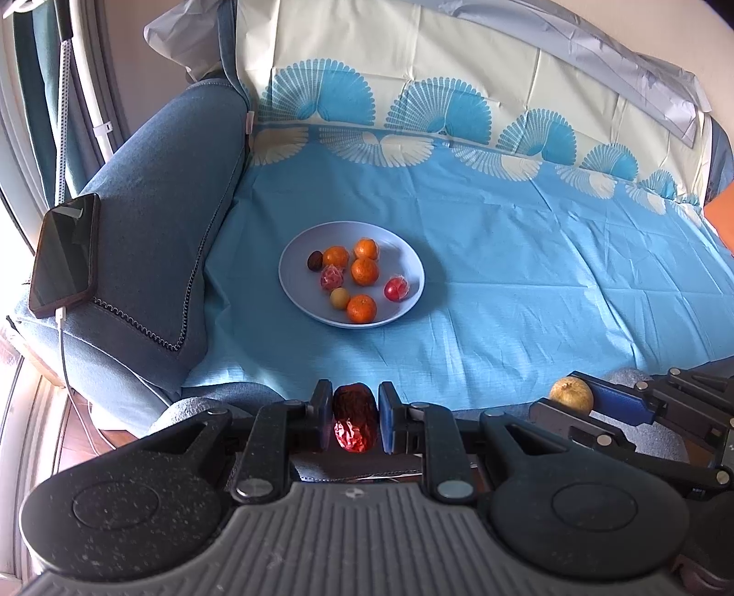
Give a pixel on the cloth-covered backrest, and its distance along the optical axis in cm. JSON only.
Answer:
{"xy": [458, 68], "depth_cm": 62.7}

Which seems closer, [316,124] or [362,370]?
[362,370]

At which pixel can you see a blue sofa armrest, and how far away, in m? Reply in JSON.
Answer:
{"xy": [156, 219], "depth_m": 0.339}

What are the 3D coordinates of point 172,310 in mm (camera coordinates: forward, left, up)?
(331, 200, -5)

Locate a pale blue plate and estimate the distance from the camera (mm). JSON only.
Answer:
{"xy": [293, 293], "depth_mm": 431}

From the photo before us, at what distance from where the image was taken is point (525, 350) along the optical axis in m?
0.42

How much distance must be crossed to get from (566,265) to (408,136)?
1.527 feet

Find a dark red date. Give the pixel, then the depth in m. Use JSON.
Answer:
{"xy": [353, 422], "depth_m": 0.132}

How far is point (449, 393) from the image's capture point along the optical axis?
1.250ft

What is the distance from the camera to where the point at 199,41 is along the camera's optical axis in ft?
1.76

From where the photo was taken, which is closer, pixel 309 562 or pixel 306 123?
pixel 309 562

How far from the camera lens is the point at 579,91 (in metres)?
0.64

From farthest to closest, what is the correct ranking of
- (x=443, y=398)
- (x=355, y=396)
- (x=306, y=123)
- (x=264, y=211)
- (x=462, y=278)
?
(x=306, y=123)
(x=264, y=211)
(x=462, y=278)
(x=443, y=398)
(x=355, y=396)

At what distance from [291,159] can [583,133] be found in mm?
799

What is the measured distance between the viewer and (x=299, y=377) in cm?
37.4

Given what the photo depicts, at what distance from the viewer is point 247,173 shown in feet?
2.09

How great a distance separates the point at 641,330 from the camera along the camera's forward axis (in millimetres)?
456

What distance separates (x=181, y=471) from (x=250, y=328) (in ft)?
1.16

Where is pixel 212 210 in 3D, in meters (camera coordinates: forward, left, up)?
(0.483, 0.225, 0.148)

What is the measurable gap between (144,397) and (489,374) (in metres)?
0.41

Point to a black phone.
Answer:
(64, 252)

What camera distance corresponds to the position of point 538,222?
612mm
